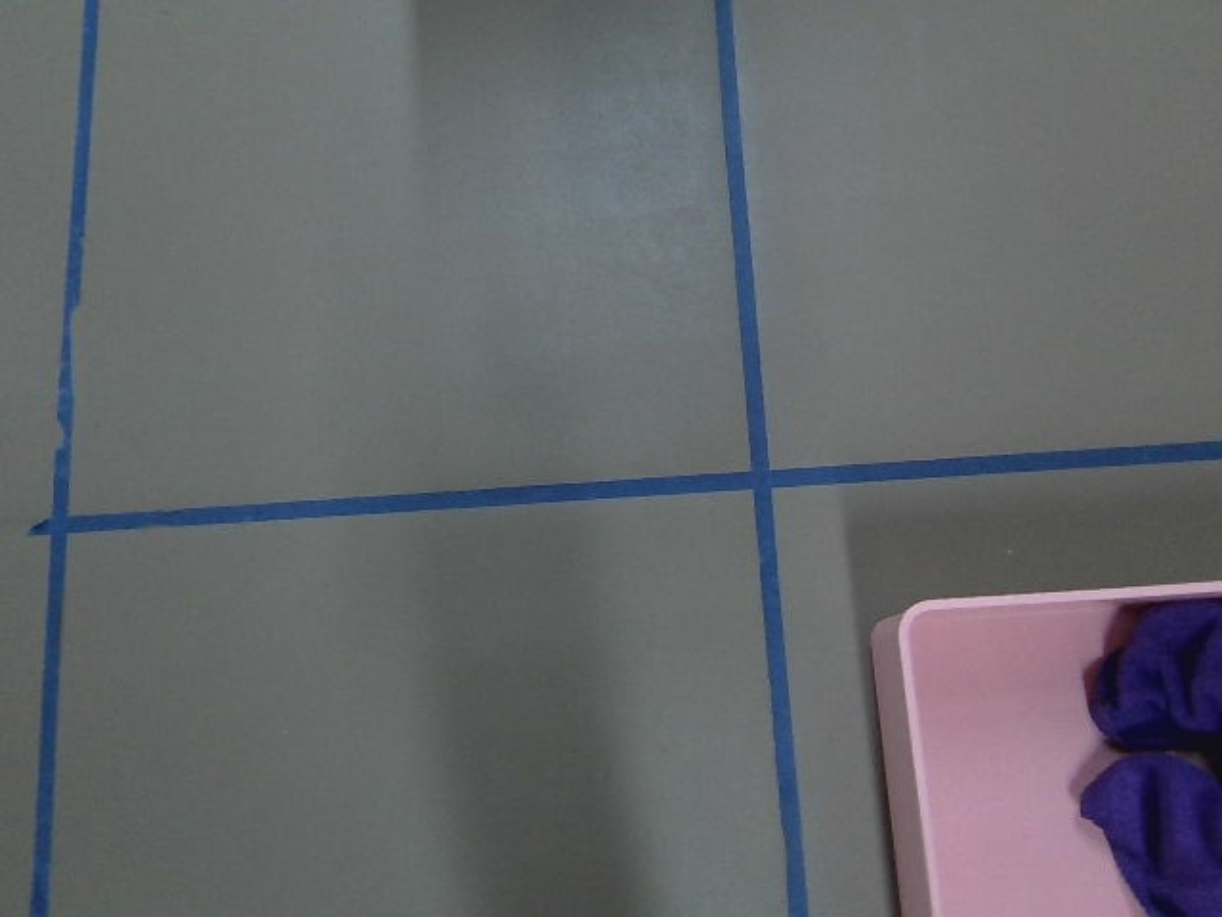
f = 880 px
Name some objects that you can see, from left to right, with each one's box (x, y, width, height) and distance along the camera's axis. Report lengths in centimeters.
- pink plastic bin: [873, 583, 349, 334]; 45.0 cm
- purple cloth: [1081, 755, 141, 162]; 41.1 cm
- purple cloth: [1090, 600, 132, 153]; 42.9 cm

